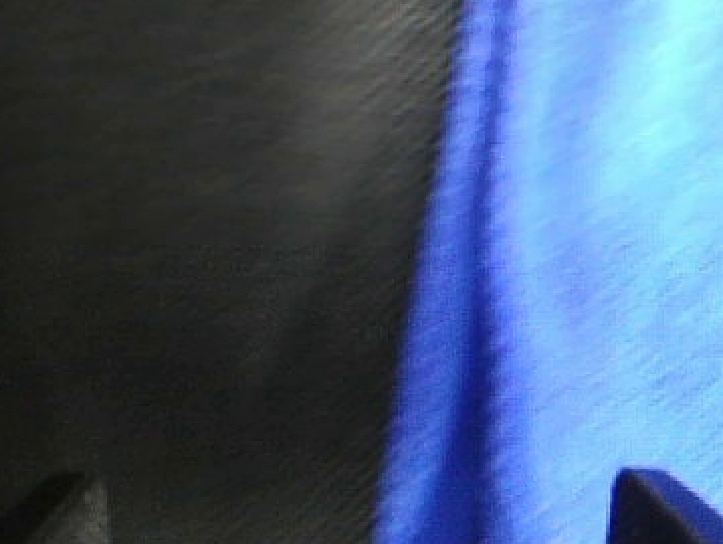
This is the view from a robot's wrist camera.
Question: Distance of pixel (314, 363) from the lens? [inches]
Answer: 5

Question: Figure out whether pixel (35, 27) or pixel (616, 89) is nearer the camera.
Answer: pixel (35, 27)

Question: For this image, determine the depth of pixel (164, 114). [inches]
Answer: 5

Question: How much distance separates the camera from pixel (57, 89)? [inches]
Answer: 5

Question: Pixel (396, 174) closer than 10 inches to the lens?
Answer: yes

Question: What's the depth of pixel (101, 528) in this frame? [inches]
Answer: 5

